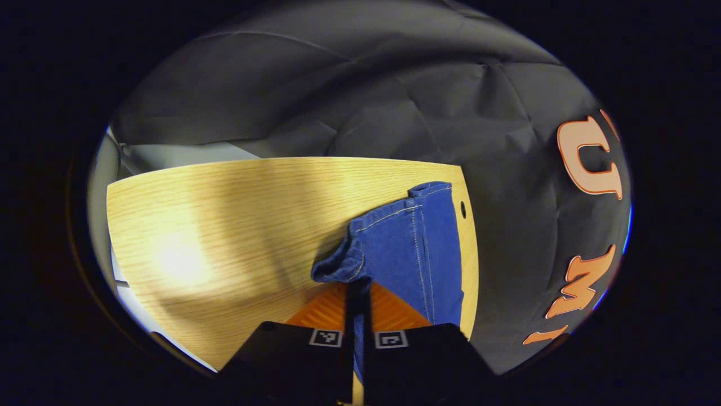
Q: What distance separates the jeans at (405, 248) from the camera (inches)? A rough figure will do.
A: 8
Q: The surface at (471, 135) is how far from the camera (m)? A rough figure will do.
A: 0.50
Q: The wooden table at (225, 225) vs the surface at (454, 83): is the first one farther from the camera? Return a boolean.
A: false
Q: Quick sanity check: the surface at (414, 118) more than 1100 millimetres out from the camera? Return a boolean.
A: false
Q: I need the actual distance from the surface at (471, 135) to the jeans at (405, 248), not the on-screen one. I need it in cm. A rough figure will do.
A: 56
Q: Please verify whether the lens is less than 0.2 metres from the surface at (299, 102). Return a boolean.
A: false
